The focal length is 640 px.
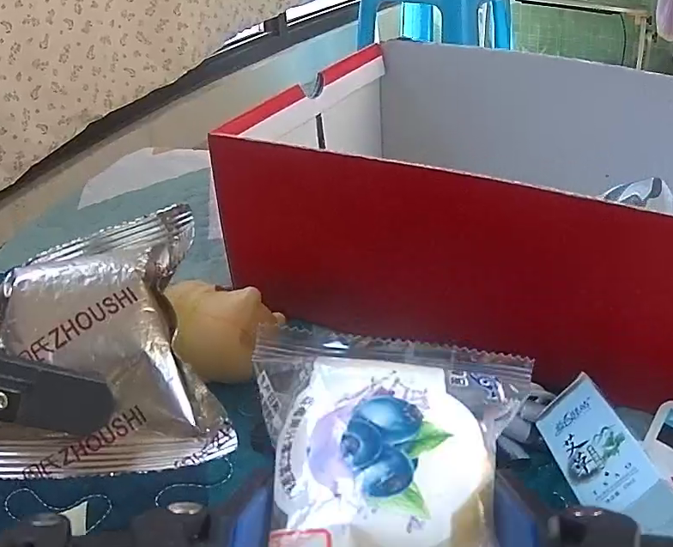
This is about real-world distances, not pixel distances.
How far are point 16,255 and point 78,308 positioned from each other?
1.062 ft

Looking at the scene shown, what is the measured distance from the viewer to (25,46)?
824mm

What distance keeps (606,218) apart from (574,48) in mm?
1941

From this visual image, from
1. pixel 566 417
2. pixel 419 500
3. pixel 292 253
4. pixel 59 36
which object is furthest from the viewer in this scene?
pixel 59 36

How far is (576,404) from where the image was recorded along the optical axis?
244mm

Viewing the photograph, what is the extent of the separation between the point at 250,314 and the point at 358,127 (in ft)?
0.702

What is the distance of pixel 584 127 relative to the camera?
1.386ft

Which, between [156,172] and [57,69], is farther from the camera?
[57,69]

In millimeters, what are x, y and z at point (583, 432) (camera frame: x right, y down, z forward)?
(96, 61, 231)

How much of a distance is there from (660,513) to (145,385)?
0.570ft

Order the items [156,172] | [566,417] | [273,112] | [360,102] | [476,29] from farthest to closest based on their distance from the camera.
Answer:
[476,29] > [156,172] > [360,102] > [273,112] > [566,417]

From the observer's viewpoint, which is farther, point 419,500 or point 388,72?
point 388,72

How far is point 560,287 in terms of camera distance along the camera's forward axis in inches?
10.42

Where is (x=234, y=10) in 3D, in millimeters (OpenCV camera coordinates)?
(-211, -532, 1211)

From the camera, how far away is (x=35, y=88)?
34.04 inches

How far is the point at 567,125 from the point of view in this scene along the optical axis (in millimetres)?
428

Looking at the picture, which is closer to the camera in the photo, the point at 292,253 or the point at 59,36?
the point at 292,253

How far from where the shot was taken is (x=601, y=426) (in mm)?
226

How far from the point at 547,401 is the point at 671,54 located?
1872mm

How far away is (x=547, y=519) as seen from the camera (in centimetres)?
9.2

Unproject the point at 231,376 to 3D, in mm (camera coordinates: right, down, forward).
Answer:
(-52, 49, 307)

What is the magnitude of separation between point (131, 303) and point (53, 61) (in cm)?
85.0

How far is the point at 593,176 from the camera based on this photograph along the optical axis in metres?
0.437
